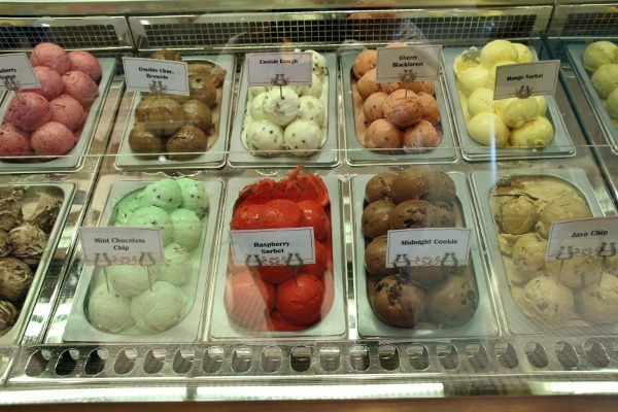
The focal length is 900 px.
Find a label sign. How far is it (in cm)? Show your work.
Pixel: (273, 246)
Edges: (232, 247), (314, 246)
Apparent span = √((314 - 232)² + (247 - 246)²) = 82 px
Physical span ≈ 9.3 cm
Depth = focal length · physical span / apparent span = 900 · 9.3 / 82 = 102.1 cm
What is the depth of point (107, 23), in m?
1.40
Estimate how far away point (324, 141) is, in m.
1.33
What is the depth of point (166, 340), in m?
1.05
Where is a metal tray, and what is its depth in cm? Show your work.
Pixel: (476, 261)
Edges: (352, 180), (478, 335)
Apparent span = √((478 - 352)² + (335 - 180)²) = 200 px
Physical span ≈ 23.8 cm
Depth = focal length · physical span / apparent span = 900 · 23.8 / 200 = 107.1 cm
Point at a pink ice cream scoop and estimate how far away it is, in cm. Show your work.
Pixel: (52, 139)
Edges: (30, 141), (74, 137)
Apparent span = √((74 - 30)² + (141 - 137)²) = 44 px
Physical span ≈ 6.4 cm
Depth = focal length · physical span / apparent span = 900 · 6.4 / 44 = 130.9 cm
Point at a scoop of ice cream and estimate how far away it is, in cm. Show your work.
Pixel: (158, 308)
Edges: (135, 322), (181, 293)
Apparent span = √((181 - 135)² + (322 - 293)²) = 54 px
Physical span ≈ 6.5 cm
Depth = focal length · physical span / apparent span = 900 · 6.5 / 54 = 108.3 cm
